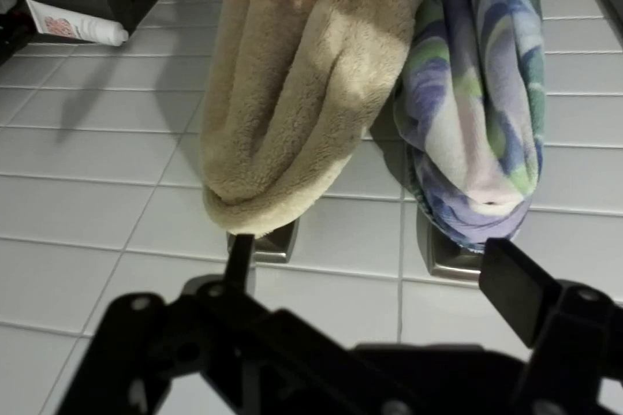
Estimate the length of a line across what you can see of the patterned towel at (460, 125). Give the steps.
Actual size: about 10.0 cm
Edge pixels: (396, 125), (543, 125)
Apparent size = 543 - 396 = 147 px
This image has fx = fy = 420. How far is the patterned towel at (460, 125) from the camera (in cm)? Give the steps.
Depth = focal length * actual size / apparent size = 420 * 10.0 / 147 = 28.6 cm
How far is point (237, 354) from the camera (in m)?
0.098
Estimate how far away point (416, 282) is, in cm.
30.8
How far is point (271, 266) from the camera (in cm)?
33.3
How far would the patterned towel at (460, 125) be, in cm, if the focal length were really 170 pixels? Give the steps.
Depth = focal length * actual size / apparent size = 170 * 10.0 / 147 = 11.6 cm
